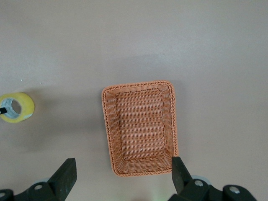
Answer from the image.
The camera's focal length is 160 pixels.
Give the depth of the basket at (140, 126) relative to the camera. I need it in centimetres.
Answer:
About 61.9 cm.
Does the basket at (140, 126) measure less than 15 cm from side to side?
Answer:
No
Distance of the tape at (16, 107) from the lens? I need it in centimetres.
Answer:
It's 62.6 cm away.
